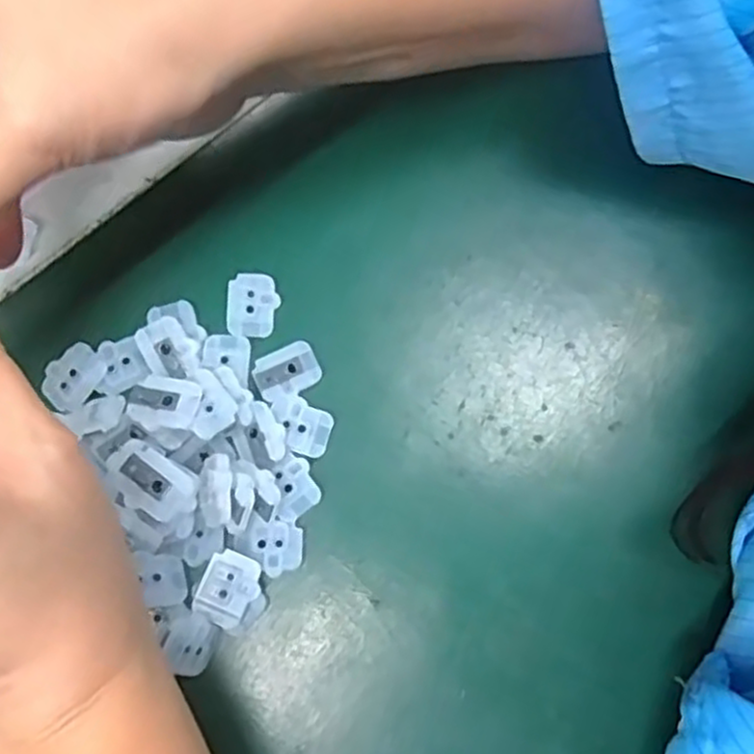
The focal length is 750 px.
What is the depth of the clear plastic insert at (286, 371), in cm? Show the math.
Edges: (256, 386), (316, 358)
Real span ≈ 2.2 cm
Span in pixels = sqrt((316 - 256)^2 + (386 - 358)^2) = 66 px
Distance = focal length * real span / span in pixels = 750 * 2.2 / 66 = 25.0 cm
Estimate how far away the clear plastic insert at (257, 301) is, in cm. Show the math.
Edges: (254, 273), (254, 338)
Real span ≈ 2.2 cm
Span in pixels = 338 - 273 = 65 px
Distance = focal length * real span / span in pixels = 750 * 2.2 / 65 = 25.4 cm
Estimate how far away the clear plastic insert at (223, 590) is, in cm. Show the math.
Edges: (248, 557), (217, 625)
Real span ≈ 2.3 cm
Span in pixels = sqrt((248 - 217)^2 + (625 - 557)^2) = 75 px
Distance = focal length * real span / span in pixels = 750 * 2.3 / 75 = 23.0 cm
